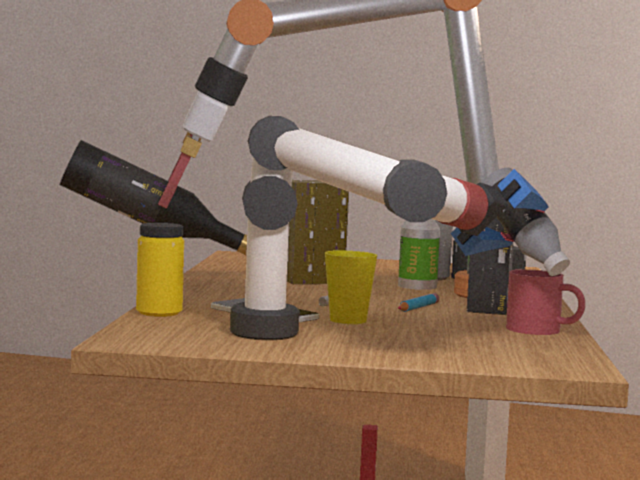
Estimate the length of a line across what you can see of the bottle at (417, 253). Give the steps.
Actual size: about 6.1 cm
Endpoints: (400, 253), (438, 255)
Size in pixels = sqrt((438 - 400)^2 + (255 - 253)^2) = 38 px
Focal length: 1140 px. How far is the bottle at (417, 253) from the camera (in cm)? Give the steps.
Distance from the camera = focal length * actual size / size in pixels = 1140 * 6.1 / 38 = 183.0 cm
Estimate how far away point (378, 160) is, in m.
1.280
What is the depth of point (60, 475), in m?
3.680
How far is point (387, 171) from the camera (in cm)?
126.1
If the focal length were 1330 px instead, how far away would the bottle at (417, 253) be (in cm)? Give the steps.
Distance from the camera = focal length * actual size / size in pixels = 1330 * 6.1 / 38 = 213.5 cm
